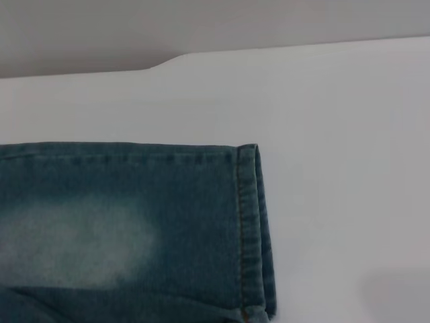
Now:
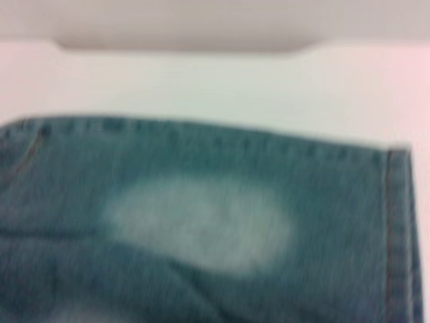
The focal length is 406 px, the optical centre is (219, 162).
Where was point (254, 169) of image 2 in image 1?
[116, 182]
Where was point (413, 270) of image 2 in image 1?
[263, 254]
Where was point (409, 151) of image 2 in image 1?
[256, 145]
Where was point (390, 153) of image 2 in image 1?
[240, 149]
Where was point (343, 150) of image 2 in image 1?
[199, 153]
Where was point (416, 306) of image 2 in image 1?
[267, 287]
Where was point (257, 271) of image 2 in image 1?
[122, 284]
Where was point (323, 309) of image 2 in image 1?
[185, 307]
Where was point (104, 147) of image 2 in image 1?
out of view
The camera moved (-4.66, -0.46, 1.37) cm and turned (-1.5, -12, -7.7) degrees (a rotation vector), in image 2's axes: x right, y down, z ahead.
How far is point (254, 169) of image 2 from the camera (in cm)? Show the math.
Match in image 1: (116, 182)
Lens distortion: small
With the camera's turn undone = (116, 182) rotated by (1.5, 12, 7.7) degrees = (202, 163)
Parallax in x = 202 - 254 = -52 px
Pixels from centre = 202 - 219 = -17 px
Depth = (focal length * move right - pixels from centre * move ahead) / parallax = (406 * (-4.66) - (-17) * 1.37) / (-52) = (-1891.96 - (-23.29)) / (-52) = -1868.67 / (-52) = 35.9 cm
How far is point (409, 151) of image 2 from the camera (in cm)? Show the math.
Match in image 1: (256, 145)
Lens distortion: small
With the camera's turn undone = (256, 145) rotated by (1.5, 12, 7.7) degrees = (347, 145)
Parallax in x = 347 - 409 = -62 px
Pixels from centre = 347 - 219 = 128 px
Depth = (focal length * move right - pixels from centre * move ahead) / parallax = (406 * (-4.66) - 128 * 1.37) / (-62) = (-1891.96 - 175.36) / (-62) = -2067.32 / (-62) = 33.3 cm
